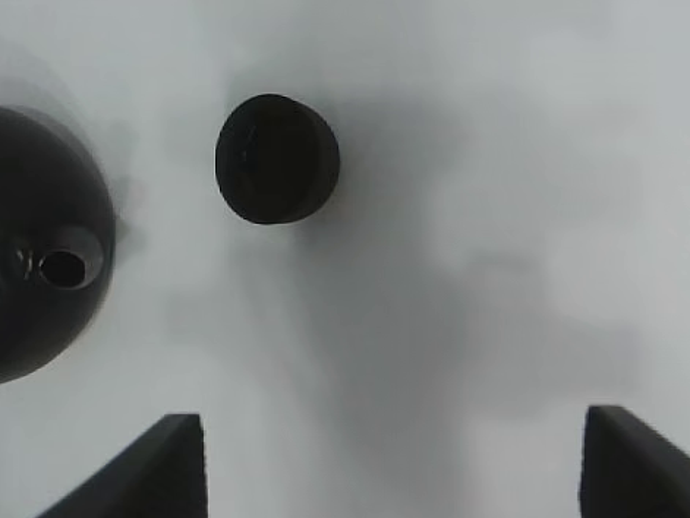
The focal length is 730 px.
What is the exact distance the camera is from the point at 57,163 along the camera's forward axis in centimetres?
32.3

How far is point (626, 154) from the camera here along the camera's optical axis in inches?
10.01

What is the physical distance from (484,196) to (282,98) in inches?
3.37

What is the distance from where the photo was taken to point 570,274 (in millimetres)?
264

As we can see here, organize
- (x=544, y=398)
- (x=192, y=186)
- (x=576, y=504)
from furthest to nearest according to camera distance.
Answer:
(x=192, y=186), (x=544, y=398), (x=576, y=504)

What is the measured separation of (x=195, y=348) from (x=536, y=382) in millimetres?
158

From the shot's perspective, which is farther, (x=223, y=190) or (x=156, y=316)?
(x=156, y=316)

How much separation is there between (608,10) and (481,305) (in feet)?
0.376

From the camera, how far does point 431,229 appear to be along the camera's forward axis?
288mm

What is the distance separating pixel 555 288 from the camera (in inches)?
10.49

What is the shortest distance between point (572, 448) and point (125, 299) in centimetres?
29.5

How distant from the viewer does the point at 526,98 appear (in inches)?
10.62

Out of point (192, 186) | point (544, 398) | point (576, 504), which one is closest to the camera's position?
point (576, 504)

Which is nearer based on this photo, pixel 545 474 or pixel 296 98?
pixel 545 474

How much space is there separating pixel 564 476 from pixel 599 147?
0.188m

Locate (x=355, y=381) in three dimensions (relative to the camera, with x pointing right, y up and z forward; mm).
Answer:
(4, -51, 305)

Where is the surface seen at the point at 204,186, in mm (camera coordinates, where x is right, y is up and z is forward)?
(-64, 33, 336)

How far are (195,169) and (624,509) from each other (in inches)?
11.10

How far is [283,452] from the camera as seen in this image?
0.322 m

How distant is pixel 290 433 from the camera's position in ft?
1.049

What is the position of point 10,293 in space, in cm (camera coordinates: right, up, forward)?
(-13.0, -1.3, 29.3)

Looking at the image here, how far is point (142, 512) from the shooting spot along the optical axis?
0.283 ft

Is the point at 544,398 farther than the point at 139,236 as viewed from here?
No
